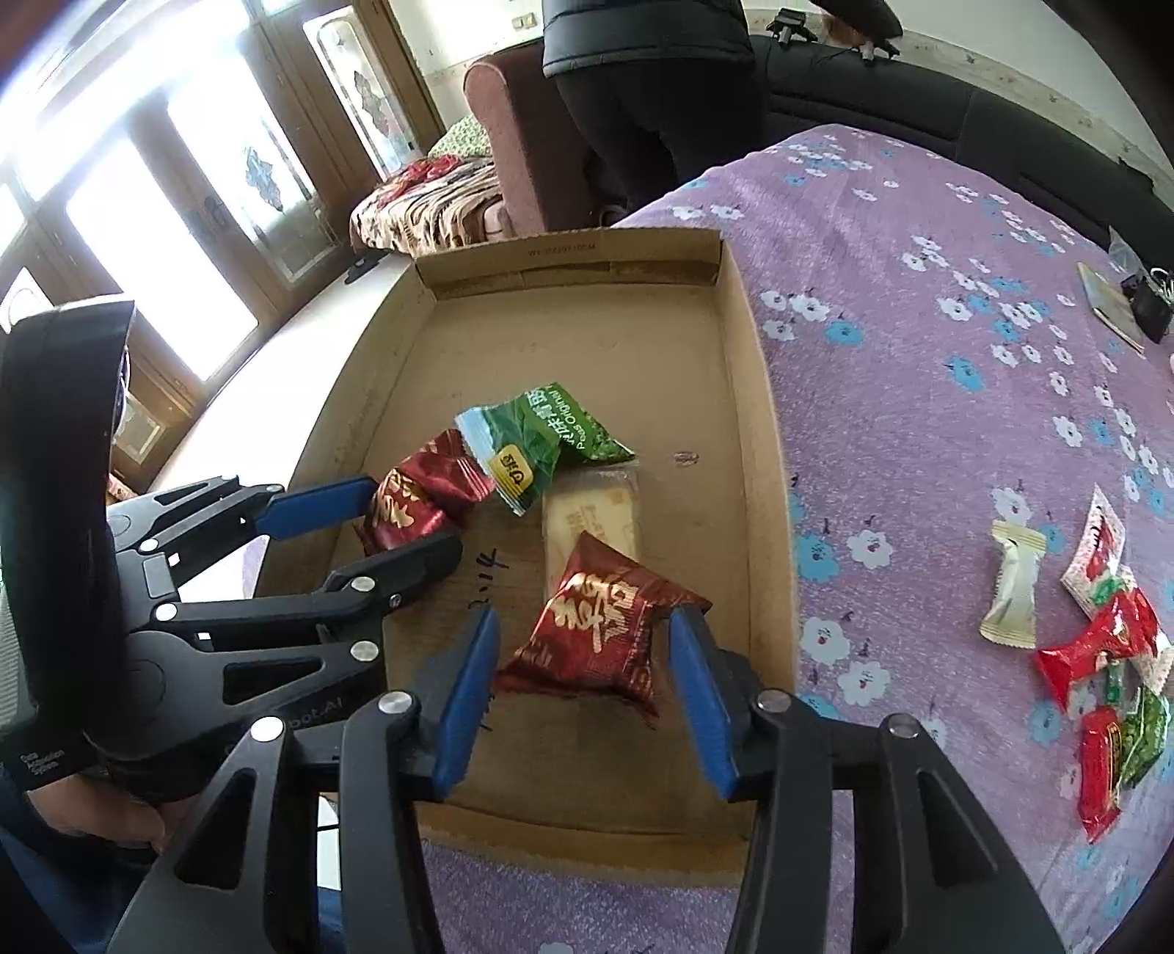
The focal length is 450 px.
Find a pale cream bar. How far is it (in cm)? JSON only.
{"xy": [595, 514], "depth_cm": 17.4}
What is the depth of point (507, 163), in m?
1.034
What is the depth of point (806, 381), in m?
0.209
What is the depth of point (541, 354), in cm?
24.2
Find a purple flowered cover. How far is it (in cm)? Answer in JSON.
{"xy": [954, 368], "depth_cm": 19.0}
